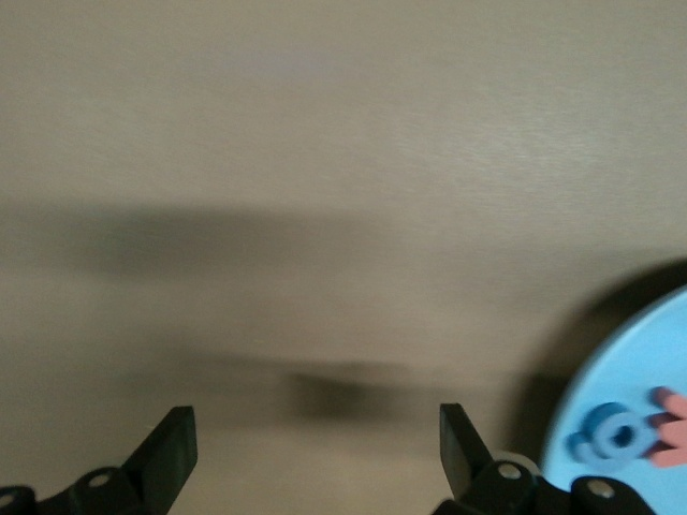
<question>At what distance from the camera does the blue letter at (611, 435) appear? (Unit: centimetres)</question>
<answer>Somewhere near 18.7 centimetres.</answer>
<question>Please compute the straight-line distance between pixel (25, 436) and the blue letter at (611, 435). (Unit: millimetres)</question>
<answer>About 279 millimetres apart.</answer>
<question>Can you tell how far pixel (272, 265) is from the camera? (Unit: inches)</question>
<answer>I'd estimate 7.5 inches.</answer>
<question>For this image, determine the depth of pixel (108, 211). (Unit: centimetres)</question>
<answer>Roughly 18.7 centimetres.</answer>
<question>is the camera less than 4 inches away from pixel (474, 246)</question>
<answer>No</answer>
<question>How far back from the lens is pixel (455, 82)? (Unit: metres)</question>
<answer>That's 0.179 metres.</answer>
